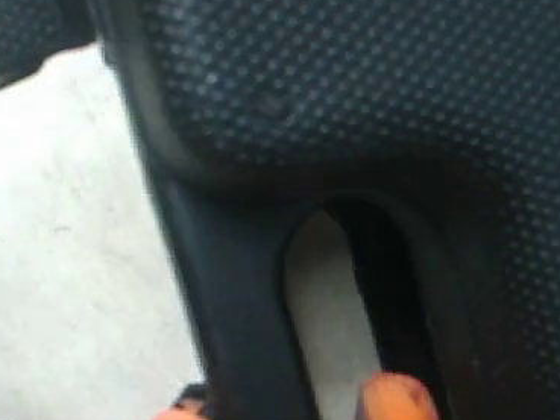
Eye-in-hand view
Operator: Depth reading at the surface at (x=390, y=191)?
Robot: 9.4 cm
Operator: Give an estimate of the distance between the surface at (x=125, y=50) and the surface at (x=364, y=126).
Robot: 2.9 cm
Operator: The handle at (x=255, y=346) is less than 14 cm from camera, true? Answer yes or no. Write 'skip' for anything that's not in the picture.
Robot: Yes
